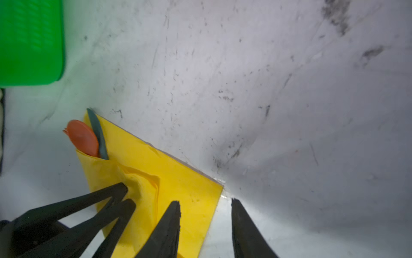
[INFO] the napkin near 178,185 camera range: 14 cm
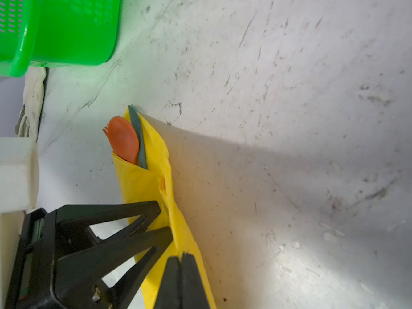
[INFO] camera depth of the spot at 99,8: 20 cm
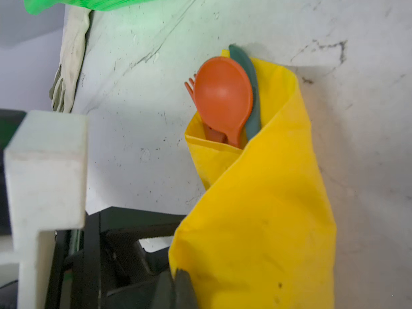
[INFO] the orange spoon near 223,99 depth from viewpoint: 14 cm
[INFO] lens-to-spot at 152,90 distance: 22 cm
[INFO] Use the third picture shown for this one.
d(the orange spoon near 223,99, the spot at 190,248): 8 cm
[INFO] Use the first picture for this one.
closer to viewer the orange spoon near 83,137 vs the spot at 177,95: the spot at 177,95
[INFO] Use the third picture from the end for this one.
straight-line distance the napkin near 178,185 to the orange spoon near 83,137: 13 cm
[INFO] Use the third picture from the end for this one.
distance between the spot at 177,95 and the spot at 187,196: 9 cm
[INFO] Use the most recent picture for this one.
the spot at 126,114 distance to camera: 26 cm
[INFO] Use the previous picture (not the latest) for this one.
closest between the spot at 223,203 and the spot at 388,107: the spot at 388,107
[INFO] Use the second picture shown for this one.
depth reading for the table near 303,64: 13 cm
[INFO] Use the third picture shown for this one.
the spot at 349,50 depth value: 12 cm
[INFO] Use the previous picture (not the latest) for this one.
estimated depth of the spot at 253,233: 15 cm
